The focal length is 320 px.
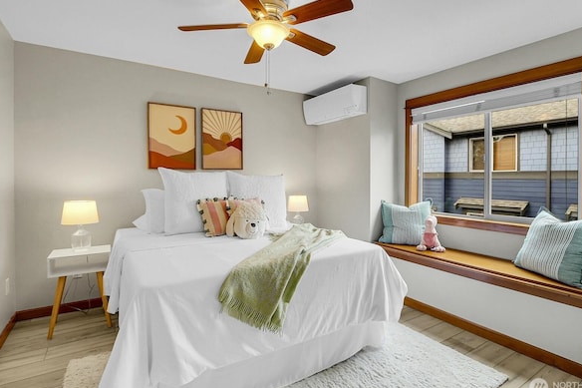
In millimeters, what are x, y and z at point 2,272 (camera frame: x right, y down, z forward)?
(-2226, 606, 2550)

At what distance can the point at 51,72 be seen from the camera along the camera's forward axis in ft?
9.61

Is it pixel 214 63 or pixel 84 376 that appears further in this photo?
pixel 214 63

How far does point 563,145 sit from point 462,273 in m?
1.41

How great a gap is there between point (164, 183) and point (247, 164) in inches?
50.5

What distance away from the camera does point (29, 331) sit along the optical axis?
8.83ft

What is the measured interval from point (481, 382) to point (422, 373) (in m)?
0.35

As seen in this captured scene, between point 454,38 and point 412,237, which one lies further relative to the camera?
point 412,237

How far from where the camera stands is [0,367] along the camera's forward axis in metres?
2.19

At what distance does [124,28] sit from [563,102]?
367cm

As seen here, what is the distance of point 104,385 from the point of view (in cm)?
135

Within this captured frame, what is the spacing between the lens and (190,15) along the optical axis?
2289mm

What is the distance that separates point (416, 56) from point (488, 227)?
5.85 feet

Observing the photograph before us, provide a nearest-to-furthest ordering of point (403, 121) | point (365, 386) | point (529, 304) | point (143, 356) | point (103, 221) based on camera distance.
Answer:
point (143, 356) < point (365, 386) < point (529, 304) < point (103, 221) < point (403, 121)

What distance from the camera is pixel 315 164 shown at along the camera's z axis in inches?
176

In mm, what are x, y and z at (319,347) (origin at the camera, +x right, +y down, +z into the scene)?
(185, 987, 2060)

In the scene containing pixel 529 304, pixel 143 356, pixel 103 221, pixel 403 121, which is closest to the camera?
pixel 143 356

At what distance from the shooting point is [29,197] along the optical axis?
2885 mm

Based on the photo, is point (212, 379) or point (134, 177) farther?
point (134, 177)

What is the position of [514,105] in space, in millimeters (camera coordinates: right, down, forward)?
(2034, -807, 2805)

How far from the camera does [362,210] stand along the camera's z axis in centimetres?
374

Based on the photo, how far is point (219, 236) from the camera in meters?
2.67

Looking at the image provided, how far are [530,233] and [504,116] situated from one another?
1.20m
